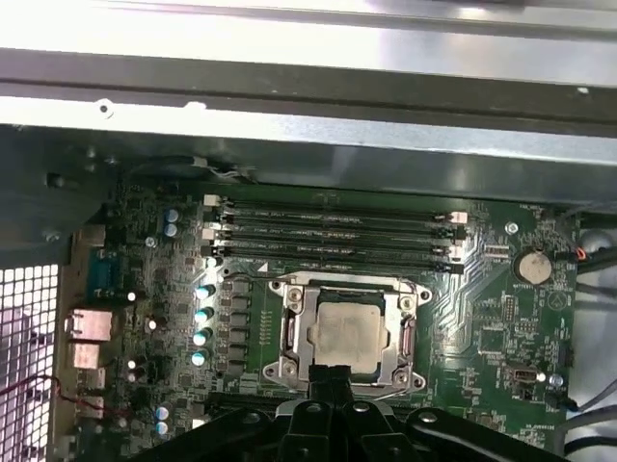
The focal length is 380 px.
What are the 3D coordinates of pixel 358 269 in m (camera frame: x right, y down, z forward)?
(0.033, 0.022, 0.241)

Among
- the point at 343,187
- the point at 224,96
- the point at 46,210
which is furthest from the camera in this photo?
the point at 343,187

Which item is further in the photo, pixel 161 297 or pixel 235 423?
pixel 161 297

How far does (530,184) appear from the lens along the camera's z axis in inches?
7.08

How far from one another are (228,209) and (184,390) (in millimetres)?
119

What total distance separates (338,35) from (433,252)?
16.4cm

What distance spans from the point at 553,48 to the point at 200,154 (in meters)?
0.254

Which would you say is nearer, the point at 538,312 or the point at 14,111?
the point at 14,111

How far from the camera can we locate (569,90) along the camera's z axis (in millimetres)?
91

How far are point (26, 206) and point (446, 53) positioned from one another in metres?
0.266

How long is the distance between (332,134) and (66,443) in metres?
0.238

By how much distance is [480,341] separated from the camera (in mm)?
241

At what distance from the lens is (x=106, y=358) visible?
22.7cm

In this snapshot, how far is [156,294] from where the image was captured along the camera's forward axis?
0.798 feet

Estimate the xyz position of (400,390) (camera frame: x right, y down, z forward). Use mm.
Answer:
(59, 96, 237)

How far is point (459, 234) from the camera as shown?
22.5 cm

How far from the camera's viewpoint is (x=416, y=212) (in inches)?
9.40

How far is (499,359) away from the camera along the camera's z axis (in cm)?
24.1

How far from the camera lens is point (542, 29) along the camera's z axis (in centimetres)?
26.4

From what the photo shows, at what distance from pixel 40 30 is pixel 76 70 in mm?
241

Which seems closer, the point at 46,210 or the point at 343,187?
the point at 46,210

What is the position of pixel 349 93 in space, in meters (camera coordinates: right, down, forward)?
(0.010, -0.034, 0.093)

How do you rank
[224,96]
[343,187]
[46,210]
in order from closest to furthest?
[224,96], [46,210], [343,187]
